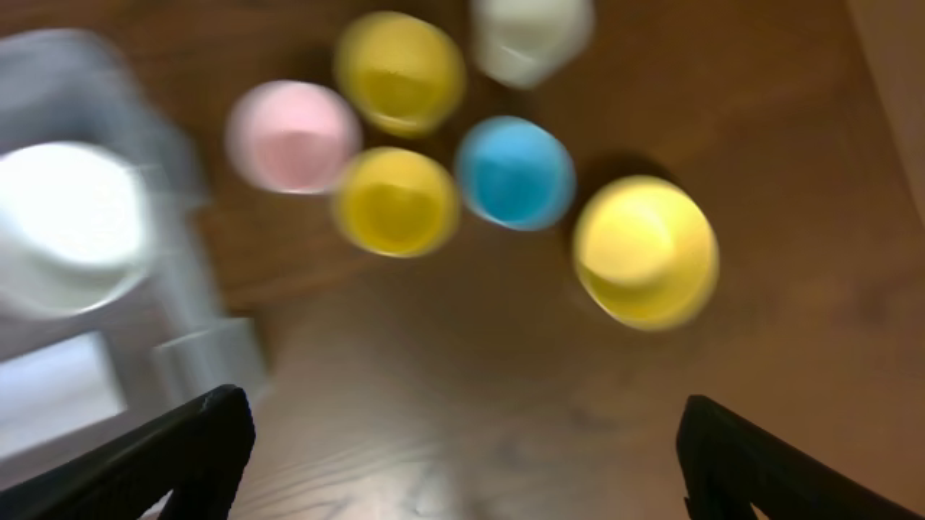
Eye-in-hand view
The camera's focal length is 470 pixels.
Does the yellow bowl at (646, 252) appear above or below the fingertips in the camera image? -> The yellow bowl at (646, 252) appears above the fingertips in the camera image.
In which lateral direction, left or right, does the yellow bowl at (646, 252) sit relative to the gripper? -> Right.
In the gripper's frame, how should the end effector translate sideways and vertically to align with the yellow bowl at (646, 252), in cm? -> Shift 17.2 cm to the right and 10.3 cm down.
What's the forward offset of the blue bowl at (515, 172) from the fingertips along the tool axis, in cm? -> Looks like 28.3 cm.
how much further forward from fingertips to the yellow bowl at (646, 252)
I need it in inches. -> Estimated 12.8 in.
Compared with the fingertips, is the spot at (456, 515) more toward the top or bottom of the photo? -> The spot at (456, 515) is closer to the bottom edge than the fingertips.
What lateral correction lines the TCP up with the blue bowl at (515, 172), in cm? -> Roughly 4.2 cm to the right.
